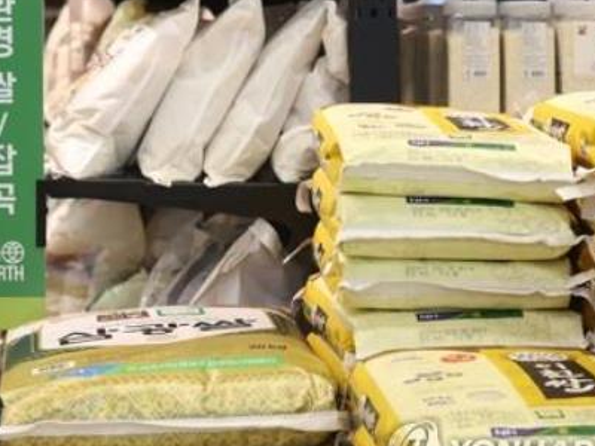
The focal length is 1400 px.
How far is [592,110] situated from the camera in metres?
1.94

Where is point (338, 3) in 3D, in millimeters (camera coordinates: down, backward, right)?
(-379, -2420, 71)

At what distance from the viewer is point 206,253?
280 cm

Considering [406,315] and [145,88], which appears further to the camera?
[145,88]

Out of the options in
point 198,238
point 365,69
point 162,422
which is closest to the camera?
point 162,422

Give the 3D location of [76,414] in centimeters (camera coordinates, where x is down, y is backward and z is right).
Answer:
(23, -171, -27)

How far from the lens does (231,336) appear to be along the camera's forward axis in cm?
201

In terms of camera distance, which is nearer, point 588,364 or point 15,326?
point 588,364

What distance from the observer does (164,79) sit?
8.11 ft

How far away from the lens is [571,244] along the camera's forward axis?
1862mm

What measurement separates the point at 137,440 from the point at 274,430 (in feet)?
0.56

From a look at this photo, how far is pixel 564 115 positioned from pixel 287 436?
2.02 ft

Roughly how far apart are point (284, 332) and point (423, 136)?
403mm

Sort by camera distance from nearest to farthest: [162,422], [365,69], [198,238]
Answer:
[162,422]
[365,69]
[198,238]

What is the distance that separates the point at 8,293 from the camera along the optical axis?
247cm

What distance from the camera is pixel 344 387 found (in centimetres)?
186

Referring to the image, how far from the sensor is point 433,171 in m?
1.81

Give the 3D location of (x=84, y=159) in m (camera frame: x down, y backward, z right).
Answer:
(-0.11, -2.49, -0.38)

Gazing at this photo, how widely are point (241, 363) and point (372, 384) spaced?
24cm

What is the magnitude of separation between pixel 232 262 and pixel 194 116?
301 millimetres

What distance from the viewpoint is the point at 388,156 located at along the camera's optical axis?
1.80m

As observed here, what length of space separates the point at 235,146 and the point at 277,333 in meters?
0.49
